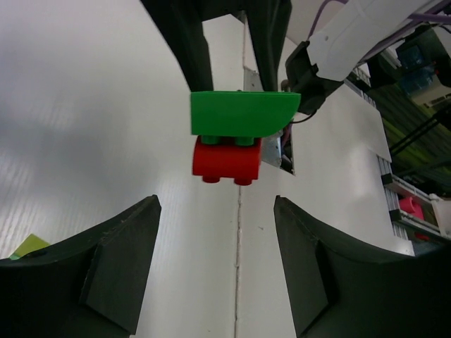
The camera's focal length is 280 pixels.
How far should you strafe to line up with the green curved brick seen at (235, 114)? right 0.010 m
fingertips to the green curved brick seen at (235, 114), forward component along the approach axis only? 0.015 m
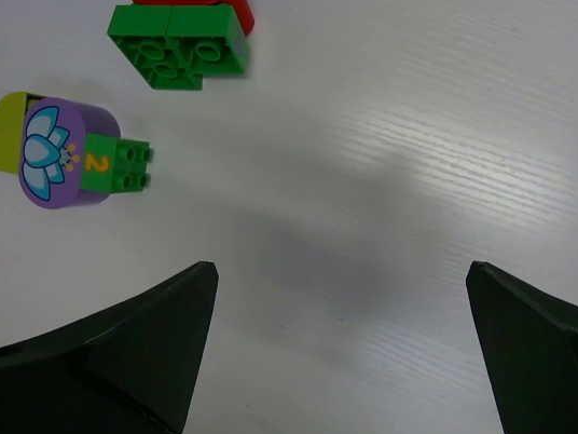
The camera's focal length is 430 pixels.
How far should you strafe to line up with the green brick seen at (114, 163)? left 0.127 m
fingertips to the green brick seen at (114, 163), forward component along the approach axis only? 0.094 m
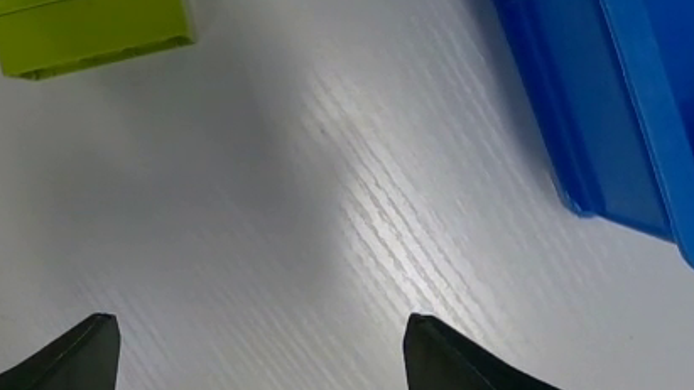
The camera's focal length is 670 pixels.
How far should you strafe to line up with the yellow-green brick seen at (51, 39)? left 0.068 m
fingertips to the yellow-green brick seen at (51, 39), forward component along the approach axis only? 0.108 m
